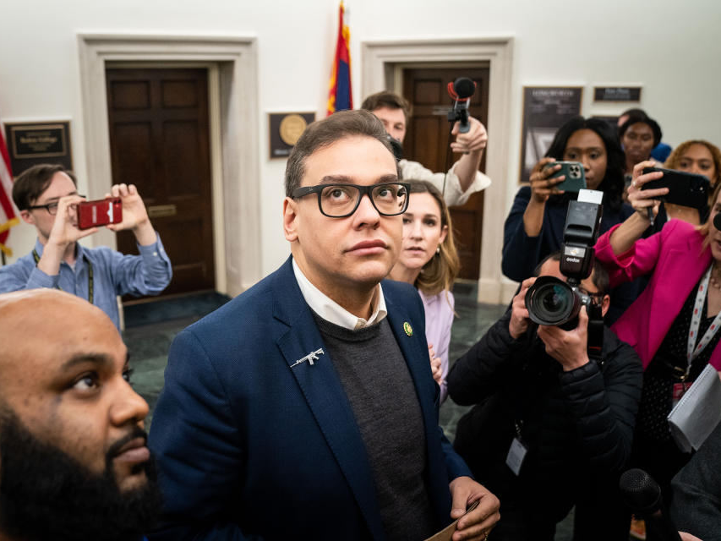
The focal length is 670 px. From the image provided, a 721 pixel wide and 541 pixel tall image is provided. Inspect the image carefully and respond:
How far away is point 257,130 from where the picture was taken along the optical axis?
697 cm

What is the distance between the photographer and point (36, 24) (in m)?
5.50

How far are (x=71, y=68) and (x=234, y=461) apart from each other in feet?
17.3

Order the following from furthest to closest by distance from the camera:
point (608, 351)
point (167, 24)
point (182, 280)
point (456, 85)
point (182, 280), point (167, 24), point (456, 85), point (608, 351)

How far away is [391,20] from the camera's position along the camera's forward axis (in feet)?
23.6

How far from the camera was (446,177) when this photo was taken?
12.3 ft

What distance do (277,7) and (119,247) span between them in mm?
2930

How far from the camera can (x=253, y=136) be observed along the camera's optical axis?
22.9ft

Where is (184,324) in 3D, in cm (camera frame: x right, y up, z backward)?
(-176, -54, -672)

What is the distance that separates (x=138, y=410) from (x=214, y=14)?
6088mm

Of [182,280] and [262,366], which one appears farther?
[182,280]

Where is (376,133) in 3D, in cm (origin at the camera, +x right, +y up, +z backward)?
(4, 32, -157)

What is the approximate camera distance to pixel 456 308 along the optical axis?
23.7 ft

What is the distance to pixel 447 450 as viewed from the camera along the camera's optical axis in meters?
1.93

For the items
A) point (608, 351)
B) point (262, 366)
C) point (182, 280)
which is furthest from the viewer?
point (182, 280)

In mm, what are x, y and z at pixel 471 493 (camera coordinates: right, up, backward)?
(293, -590, -1781)

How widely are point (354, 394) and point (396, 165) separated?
1.82ft

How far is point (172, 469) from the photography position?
1.39 metres

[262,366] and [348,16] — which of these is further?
[348,16]

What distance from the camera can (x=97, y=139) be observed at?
5994 millimetres

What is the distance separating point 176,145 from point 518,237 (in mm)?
4870

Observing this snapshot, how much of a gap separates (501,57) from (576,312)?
18.0 ft

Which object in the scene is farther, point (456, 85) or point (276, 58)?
point (276, 58)
